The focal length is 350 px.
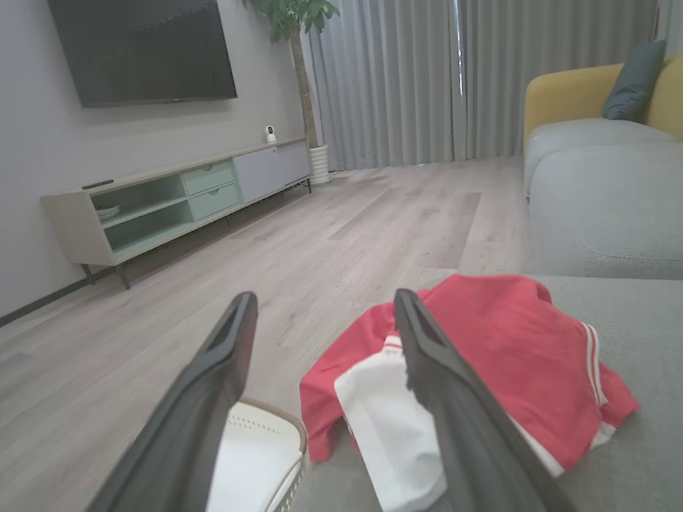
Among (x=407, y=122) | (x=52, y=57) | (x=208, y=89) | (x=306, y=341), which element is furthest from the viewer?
(x=407, y=122)

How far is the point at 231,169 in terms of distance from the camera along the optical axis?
229.7 centimetres

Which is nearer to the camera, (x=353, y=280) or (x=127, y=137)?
(x=353, y=280)

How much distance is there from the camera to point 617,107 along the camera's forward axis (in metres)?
2.029

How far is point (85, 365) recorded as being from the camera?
1.110 metres

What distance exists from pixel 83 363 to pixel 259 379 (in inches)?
27.30

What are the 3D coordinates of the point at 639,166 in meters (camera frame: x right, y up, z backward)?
(0.816, 0.245, -0.974)

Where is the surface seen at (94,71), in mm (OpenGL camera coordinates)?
(-1253, 941, -1695)

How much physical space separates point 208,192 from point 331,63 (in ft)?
8.282

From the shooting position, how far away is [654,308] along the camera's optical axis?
15.27 inches

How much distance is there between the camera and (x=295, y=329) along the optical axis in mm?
1144

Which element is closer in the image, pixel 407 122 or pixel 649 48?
pixel 649 48

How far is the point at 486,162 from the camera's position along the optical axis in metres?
3.408

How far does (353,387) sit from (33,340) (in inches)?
65.62

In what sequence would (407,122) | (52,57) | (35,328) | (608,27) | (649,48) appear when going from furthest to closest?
(407,122) > (608,27) > (649,48) > (52,57) > (35,328)

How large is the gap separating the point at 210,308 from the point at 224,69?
6.524 ft

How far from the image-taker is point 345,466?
0.281m

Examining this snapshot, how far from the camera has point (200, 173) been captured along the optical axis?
2060 millimetres

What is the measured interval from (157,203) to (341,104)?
2689 millimetres

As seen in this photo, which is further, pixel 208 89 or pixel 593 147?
pixel 208 89

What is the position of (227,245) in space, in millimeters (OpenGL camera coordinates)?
(-705, 63, -2118)

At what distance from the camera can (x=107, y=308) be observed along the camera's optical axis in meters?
1.505

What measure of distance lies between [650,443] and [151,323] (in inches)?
57.44
